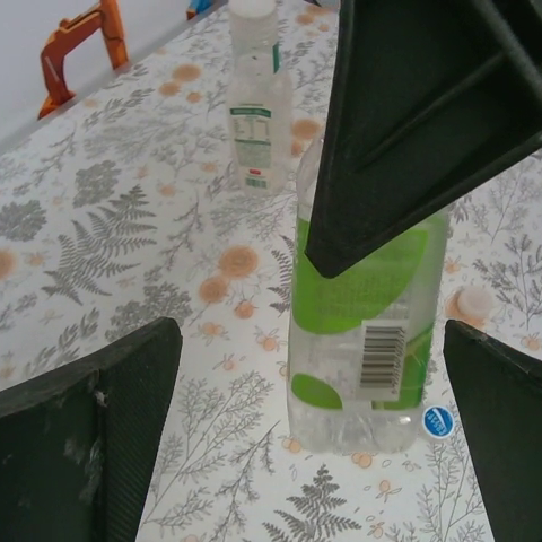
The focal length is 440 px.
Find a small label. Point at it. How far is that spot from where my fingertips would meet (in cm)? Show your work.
Where the fingertips would meet: pixel (309, 327), depth ≈ 14.9 cm
Small label: pixel (439, 422), depth ≈ 37.5 cm
Ahead = object depth − fingertip depth = 37.5 − 14.9 = 22.6 cm
Right of the fingertips ≈ 11.2 cm
Down from the fingertips ≈ 11.0 cm
Straight-line distance = √(ahead² + right² + down²) = √(22.6² + 11.2² + 11.0²) = 27.5 cm
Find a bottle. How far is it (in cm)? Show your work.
Pixel: (259, 98)
Edge pixels: (226, 97), (291, 97)
Span in the image = 291 − 226 = 65 px
True span ≈ 6.3 cm
Depth = focal length × true span / span in the image = 440 × 6.3 / 65 = 42.6 cm
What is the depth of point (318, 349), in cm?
16.0
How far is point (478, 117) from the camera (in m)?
0.118
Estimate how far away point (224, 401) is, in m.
0.391
